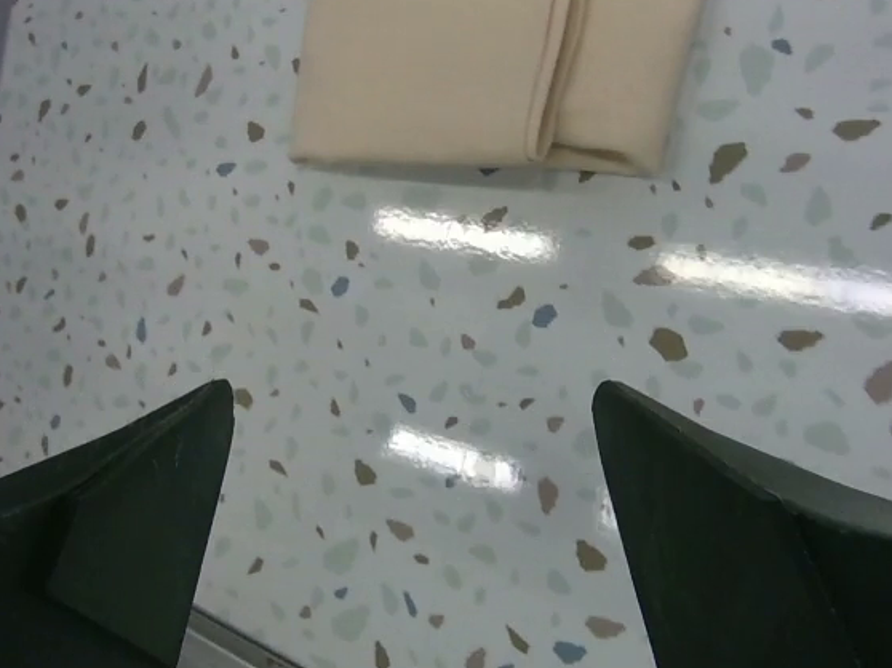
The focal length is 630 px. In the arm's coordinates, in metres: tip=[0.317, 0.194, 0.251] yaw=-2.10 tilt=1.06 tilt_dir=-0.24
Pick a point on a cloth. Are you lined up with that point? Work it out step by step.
Cloth: at (486, 45)
Going straight down, the gripper lands at: (605, 392)
Offset right in the image ≈ -0.049 m
Offset up in the image ≈ 0.194 m
Image right, in the arm's axes = (cos(yaw), sin(yaw)) = (cos(-2.10), sin(-2.10)) = (-0.505, -0.863)
Image up, in the arm's axes = (-sin(yaw), cos(yaw)) = (0.863, -0.505)
Move = offset right × image right + offset up × image up = -0.049 × (-0.505, -0.863) + 0.194 × (0.863, -0.505) = (0.192, -0.056) m
Target = tip + move = (0.317, 0.194) + (0.192, -0.056) = (0.509, 0.138) m
Distance to move = √(0.192² + (-0.056)²) = 0.200 m
Lined up (within 0.02 m)? 0.200 ≥ 0.02, so no
